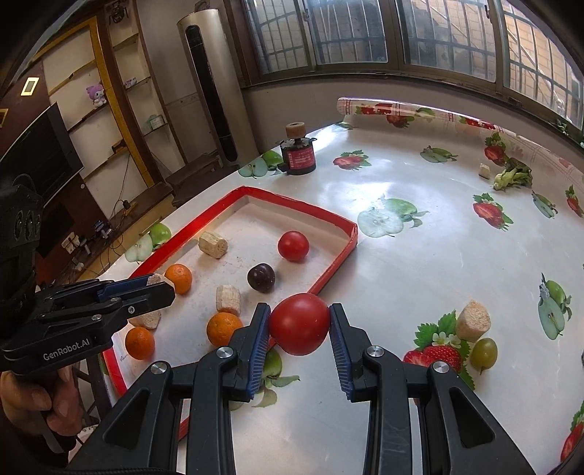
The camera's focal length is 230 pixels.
Operator: Depth reading at the beige chunk near (472, 322), in inches? No need to be exact.
Robot: 5 inches
Operator: At which pixel can you see a red tomato, and how far away, in inches?
Robot: (299, 323), 4 inches
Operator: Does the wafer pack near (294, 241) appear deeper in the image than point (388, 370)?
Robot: There isn't a wafer pack in this view.
Operator: Is point (270, 117) set back farther from the camera than point (456, 365)?
Robot: Yes
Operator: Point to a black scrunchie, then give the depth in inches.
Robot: I'd need a view that shows the black scrunchie, and this one doesn't.
